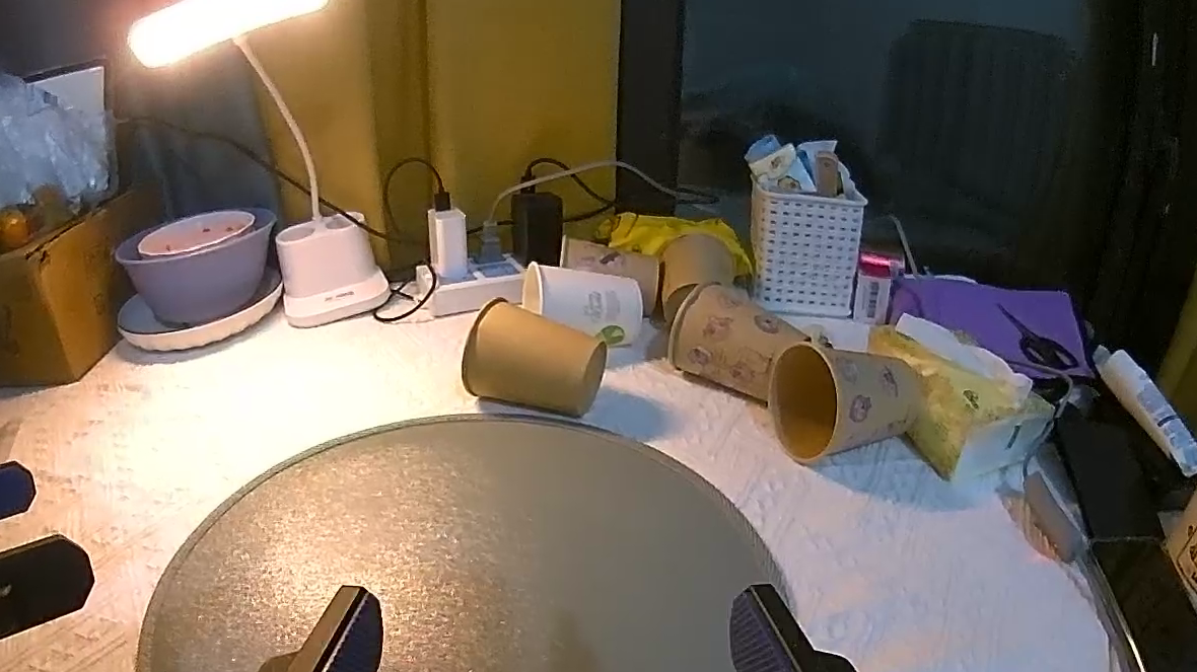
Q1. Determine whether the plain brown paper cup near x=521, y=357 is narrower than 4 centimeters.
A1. No.

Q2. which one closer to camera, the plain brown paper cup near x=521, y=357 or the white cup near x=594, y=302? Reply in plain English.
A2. Measured from the camera, the closer of the plain brown paper cup near x=521, y=357 and the white cup near x=594, y=302 is the plain brown paper cup.

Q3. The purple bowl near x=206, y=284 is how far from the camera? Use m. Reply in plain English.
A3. The distance between the lens and the purple bowl near x=206, y=284 is 0.492 meters.

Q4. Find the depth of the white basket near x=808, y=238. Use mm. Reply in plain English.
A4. The white basket near x=808, y=238 sits 515 millimeters from the camera.

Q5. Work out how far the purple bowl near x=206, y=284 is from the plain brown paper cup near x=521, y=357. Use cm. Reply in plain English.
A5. Between the purple bowl near x=206, y=284 and the plain brown paper cup near x=521, y=357, the distance is 32.0 centimeters.

